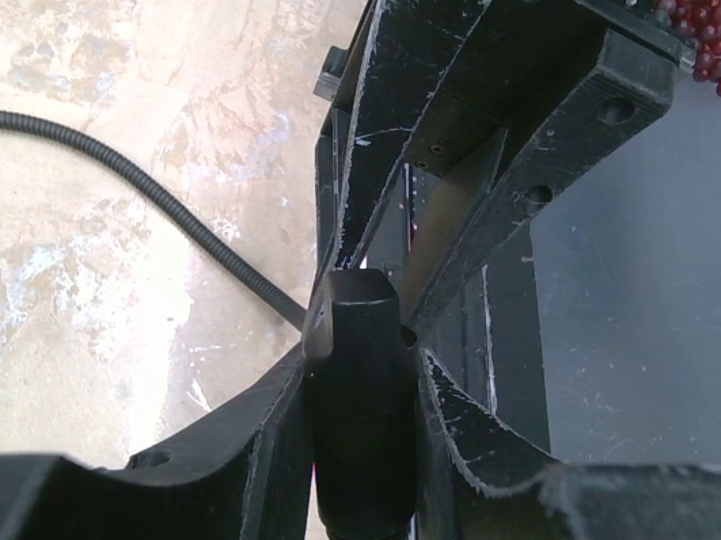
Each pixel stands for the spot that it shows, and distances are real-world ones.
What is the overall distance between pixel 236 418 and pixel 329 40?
0.496 metres

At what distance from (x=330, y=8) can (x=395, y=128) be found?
0.460 m

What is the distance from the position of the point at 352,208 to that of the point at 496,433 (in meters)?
0.082

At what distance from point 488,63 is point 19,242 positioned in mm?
378

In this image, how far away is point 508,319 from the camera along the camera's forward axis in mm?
442

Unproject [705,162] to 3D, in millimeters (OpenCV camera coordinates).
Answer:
(384, -120, 561)

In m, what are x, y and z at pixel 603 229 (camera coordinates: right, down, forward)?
(0.235, -0.039, 0.497)

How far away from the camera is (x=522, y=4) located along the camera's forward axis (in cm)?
11.6

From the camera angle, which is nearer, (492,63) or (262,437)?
(262,437)

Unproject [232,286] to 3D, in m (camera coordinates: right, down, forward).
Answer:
(-0.097, 0.013, 0.412)

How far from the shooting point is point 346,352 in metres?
0.108

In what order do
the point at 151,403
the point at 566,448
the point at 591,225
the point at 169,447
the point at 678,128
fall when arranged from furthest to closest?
the point at 678,128, the point at 591,225, the point at 566,448, the point at 151,403, the point at 169,447

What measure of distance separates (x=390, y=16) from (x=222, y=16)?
0.448 meters

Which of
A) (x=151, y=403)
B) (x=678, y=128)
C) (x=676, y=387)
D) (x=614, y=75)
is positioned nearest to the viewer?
(x=614, y=75)

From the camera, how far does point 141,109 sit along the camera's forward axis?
45.0 centimetres

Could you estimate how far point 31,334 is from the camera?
14.64 inches

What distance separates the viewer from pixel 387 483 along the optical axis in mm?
115

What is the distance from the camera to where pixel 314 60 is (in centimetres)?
50.6

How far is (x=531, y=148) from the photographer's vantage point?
0.434 feet

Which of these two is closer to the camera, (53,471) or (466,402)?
(53,471)

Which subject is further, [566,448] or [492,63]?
[566,448]

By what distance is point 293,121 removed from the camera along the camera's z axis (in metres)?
0.477

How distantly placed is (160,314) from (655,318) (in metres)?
0.426
